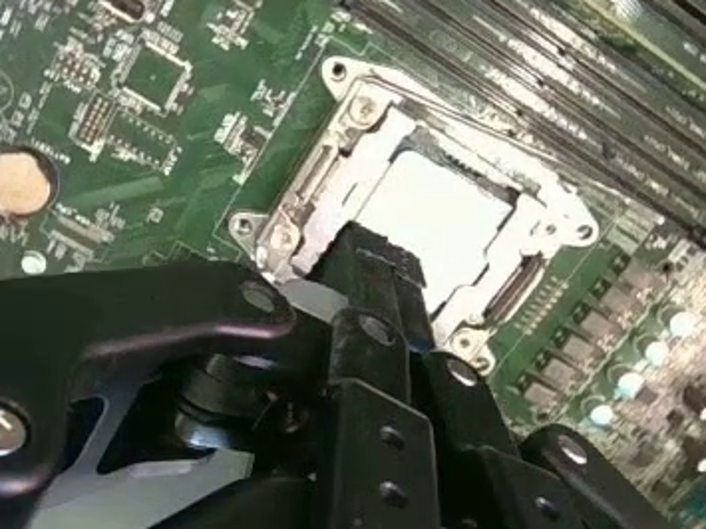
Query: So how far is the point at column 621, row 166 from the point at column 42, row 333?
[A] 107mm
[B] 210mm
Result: B
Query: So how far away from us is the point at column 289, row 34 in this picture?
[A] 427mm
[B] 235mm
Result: B
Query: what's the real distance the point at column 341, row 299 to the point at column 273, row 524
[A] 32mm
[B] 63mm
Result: B
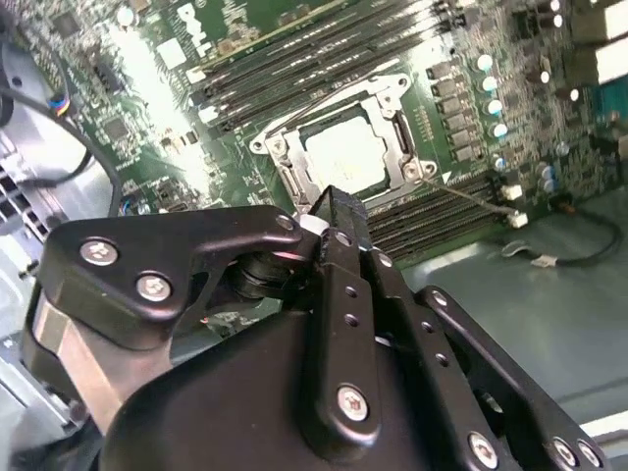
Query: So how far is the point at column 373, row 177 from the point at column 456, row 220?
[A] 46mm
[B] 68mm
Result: B
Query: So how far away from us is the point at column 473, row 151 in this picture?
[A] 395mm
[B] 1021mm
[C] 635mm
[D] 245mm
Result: D
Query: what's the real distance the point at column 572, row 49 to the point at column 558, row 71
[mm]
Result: 12mm
